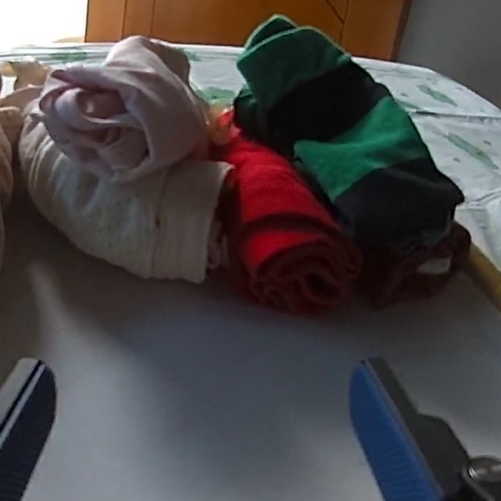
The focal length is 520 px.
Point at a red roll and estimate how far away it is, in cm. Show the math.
Position in the image: (283, 231)
Edges: (225, 244), (310, 186)
Size in pixels = sqrt((310 - 225)^2 + (244 - 186)^2) = 103 px
Physical size: about 4.7 cm
Distance = focal length * physical size / size in pixels = 520 * 4.7 / 103 = 23.7 cm
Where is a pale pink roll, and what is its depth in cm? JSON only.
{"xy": [121, 121], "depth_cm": 21.0}
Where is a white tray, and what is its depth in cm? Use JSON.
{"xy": [215, 401], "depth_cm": 20.6}
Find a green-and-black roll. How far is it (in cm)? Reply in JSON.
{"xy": [351, 146], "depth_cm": 23.3}
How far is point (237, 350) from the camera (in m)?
0.231
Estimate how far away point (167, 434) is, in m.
0.189
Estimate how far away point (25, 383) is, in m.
0.100
